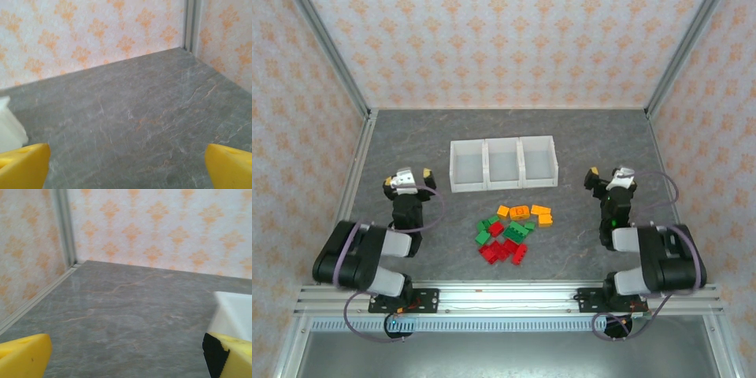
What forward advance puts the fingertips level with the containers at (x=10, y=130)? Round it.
approximately 12 cm
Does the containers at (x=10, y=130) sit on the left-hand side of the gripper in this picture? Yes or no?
yes
